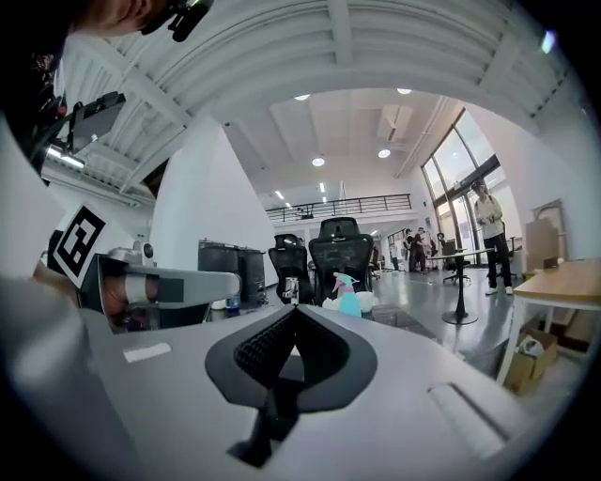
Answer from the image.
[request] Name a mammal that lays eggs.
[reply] The echidna is a mammal that lays eggs.
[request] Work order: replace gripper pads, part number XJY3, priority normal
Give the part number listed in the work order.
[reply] The part number is XJY3.
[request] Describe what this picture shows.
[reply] A fisheye view shows a dark gripper over a pale tabletop with a spray bottle, in a bright open room with office chairs and people in the background.
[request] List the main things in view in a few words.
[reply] Grippers, spray bottle, office chairs, tables, cardboard boxes, people
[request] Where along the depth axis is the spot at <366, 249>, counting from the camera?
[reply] 105 cm from the camera.
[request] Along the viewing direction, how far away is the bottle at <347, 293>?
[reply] That's 47 cm.
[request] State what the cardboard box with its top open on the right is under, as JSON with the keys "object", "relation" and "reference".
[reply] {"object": "open cardboard box", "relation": "under", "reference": "wooden-topped table"}
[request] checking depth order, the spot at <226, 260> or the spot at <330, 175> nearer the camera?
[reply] The nearer one is the spot at <226, 260>.
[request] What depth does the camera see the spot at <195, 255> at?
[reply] Estimated at 101 cm.
